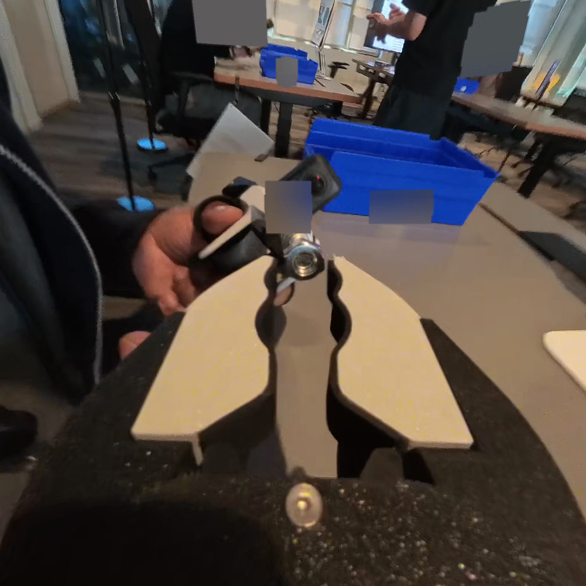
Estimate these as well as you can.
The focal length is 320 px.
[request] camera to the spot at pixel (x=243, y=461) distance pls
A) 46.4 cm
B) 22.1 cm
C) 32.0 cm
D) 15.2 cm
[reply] B
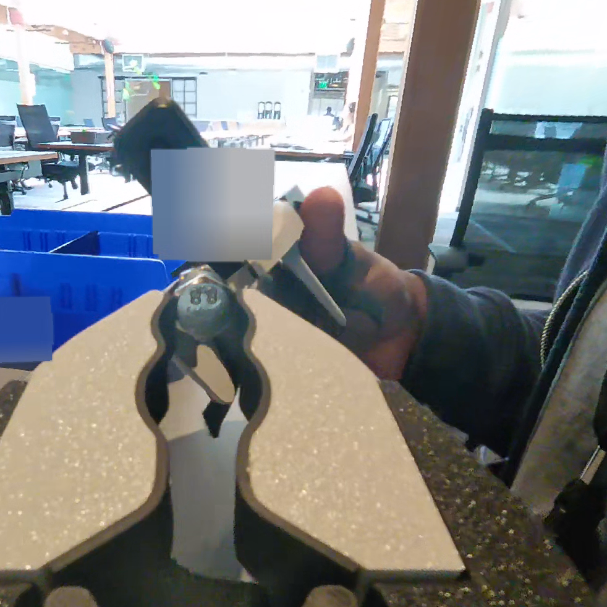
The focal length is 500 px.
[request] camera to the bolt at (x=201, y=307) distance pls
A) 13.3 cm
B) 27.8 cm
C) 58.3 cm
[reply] A
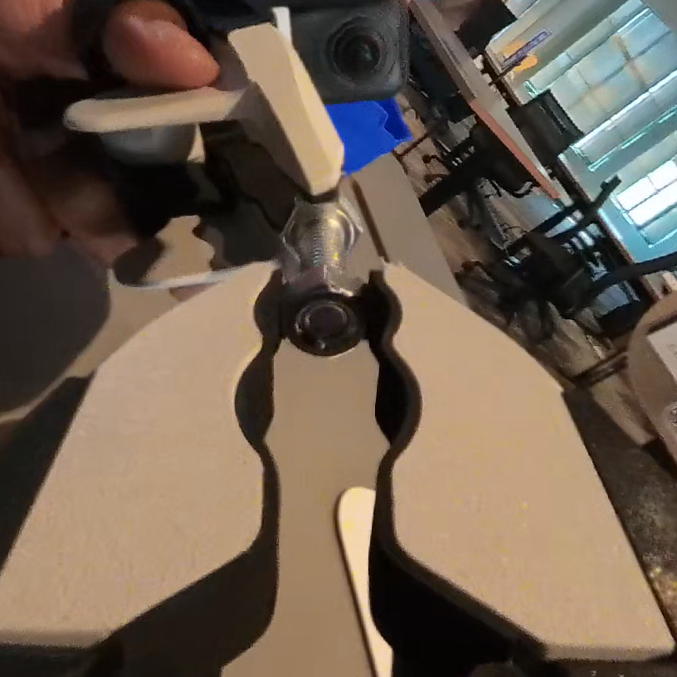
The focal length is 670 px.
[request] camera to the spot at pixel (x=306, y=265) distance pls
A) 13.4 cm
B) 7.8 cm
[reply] A
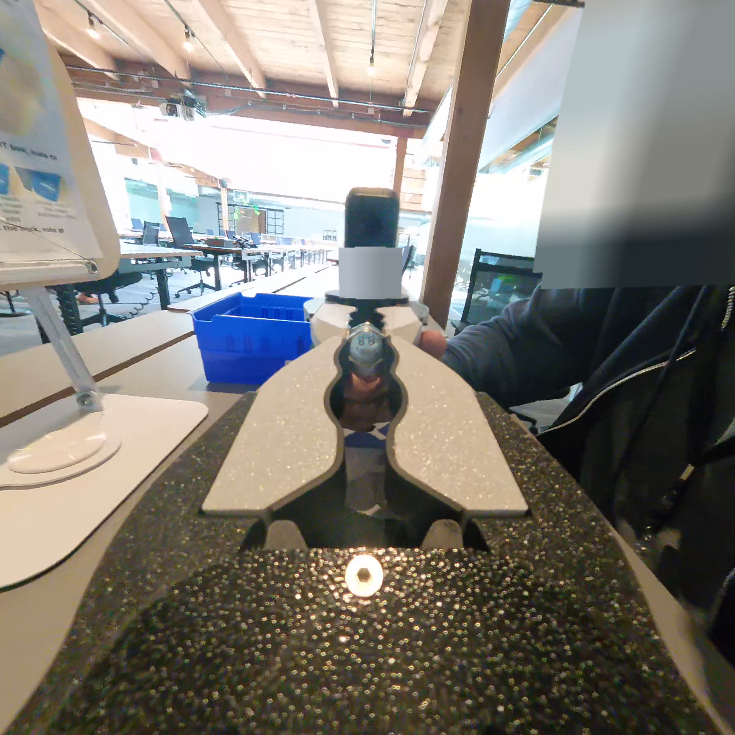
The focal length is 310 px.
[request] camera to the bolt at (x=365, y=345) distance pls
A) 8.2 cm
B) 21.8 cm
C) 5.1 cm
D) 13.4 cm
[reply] D
